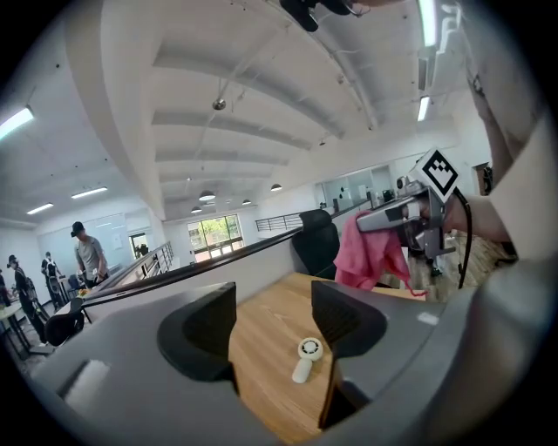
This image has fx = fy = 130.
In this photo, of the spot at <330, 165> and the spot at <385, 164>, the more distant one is the spot at <330, 165>.
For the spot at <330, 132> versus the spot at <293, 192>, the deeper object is the spot at <293, 192>.
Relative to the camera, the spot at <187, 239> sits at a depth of 555 cm.
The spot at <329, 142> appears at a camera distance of 464 cm.
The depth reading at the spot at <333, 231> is 117 cm.
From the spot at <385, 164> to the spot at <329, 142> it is 232 cm.
